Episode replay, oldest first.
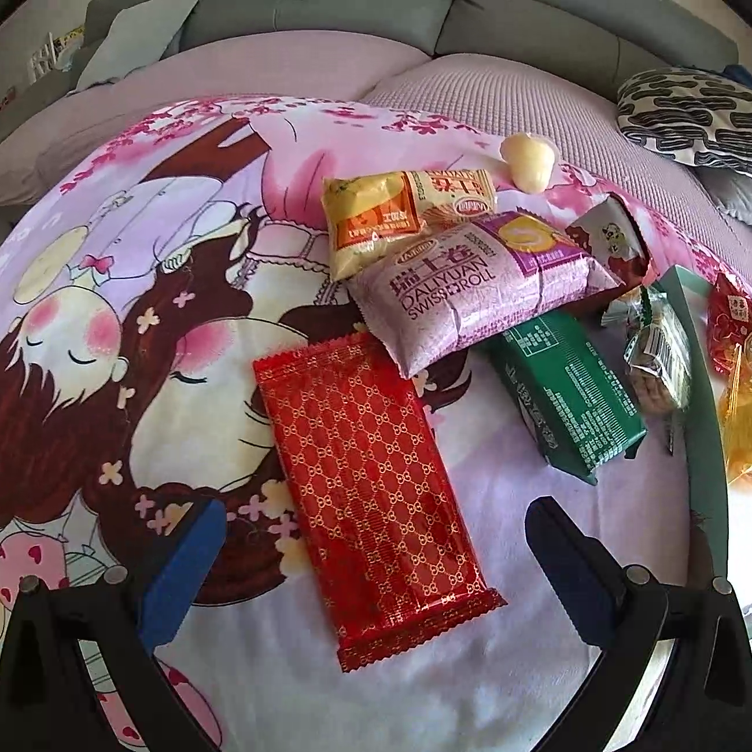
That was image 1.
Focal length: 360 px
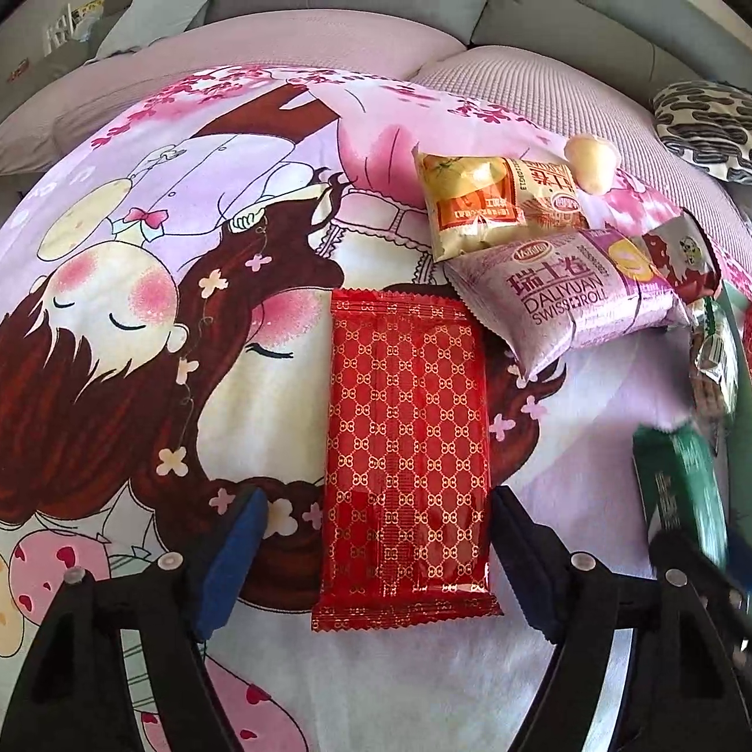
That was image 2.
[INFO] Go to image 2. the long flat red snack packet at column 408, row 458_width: 5.6 cm
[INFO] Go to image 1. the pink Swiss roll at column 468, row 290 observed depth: 11.5 cm
